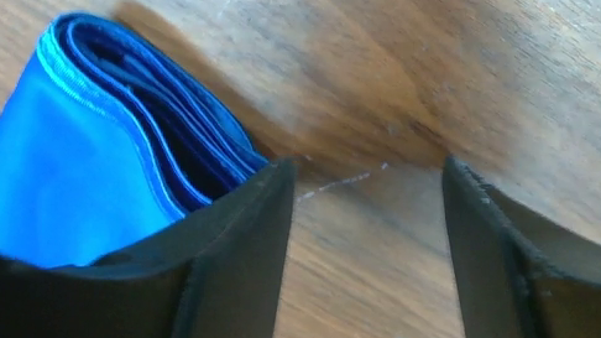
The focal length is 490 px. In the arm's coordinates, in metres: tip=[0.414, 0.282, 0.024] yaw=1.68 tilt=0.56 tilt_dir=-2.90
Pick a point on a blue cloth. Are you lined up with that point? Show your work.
Blue cloth: at (109, 144)
Where the gripper would land: (368, 156)
Offset right in the image ≈ -0.070 m
Offset up in the image ≈ 0.013 m
Image right, in the arm's axes = (cos(yaw), sin(yaw)) = (cos(1.68), sin(1.68)) = (-0.109, 0.994)
Image up, in the arm's axes = (-sin(yaw), cos(yaw)) = (-0.994, -0.109)
Move = offset right × image right + offset up × image up = -0.070 × (-0.109, 0.994) + 0.013 × (-0.994, -0.109) = (-0.005, -0.071) m
New position = tip + move = (0.414, 0.282) + (-0.005, -0.071) = (0.409, 0.211) m
Distance to move = √((-0.005)² + (-0.071)²) = 0.071 m
Lined up (within 0.02 m)? 0.071 ≥ 0.02, so no
